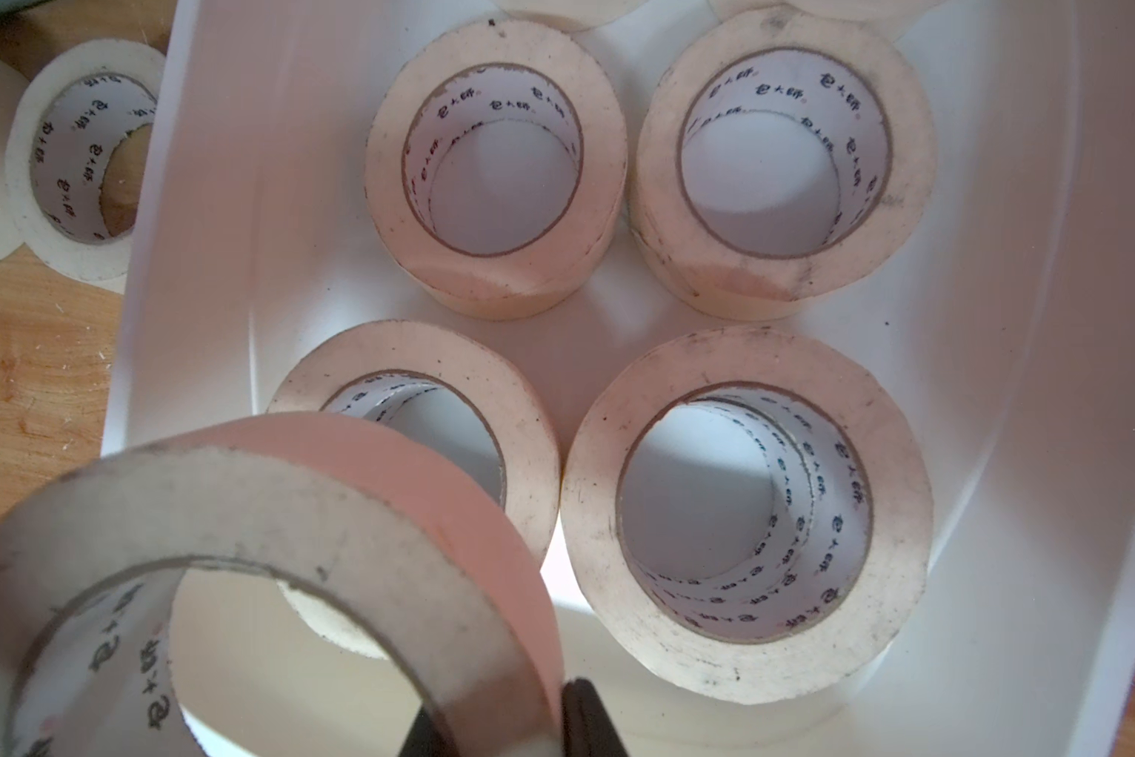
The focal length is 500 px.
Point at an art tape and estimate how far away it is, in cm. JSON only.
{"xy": [88, 104], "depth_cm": 26.4}
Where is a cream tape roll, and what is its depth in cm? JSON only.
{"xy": [503, 78], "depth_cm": 22.4}
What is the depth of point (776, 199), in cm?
23.2
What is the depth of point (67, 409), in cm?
28.8
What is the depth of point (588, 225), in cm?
21.0
